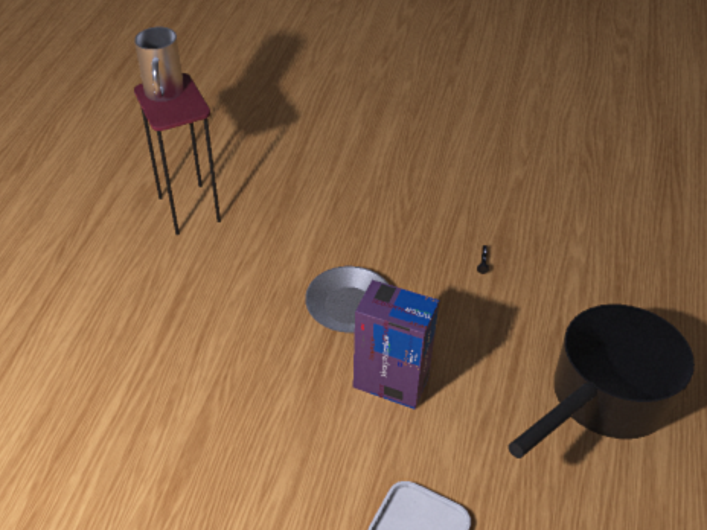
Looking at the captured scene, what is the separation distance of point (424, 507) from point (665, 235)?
0.680m

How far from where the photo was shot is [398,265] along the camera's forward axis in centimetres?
146.8

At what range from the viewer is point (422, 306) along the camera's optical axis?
3.848ft

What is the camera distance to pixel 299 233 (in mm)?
1517

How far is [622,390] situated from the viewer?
1.300 metres

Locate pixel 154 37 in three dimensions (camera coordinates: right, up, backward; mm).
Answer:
(-319, 367, -1354)

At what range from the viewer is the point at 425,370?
126.0 centimetres

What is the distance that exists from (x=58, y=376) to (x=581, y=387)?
765mm

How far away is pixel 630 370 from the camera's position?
1.325m

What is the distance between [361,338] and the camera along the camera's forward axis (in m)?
1.202

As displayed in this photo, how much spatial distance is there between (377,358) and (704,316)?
0.547 metres

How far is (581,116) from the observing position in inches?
69.07

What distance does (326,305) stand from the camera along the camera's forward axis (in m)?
1.399

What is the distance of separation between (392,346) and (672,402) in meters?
0.380

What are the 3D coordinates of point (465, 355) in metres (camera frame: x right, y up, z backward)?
(0.169, -0.139, -1.342)

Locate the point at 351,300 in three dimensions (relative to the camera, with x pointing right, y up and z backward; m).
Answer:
(-0.005, -0.058, -1.407)

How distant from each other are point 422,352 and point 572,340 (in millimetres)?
266
